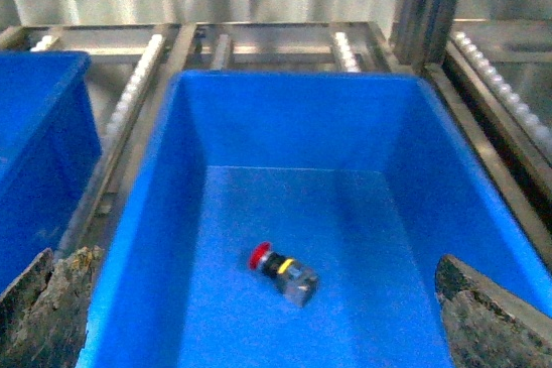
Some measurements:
(1) How far are the fingers' ends from the red button located at x=281, y=271?
Solution: around 375 mm
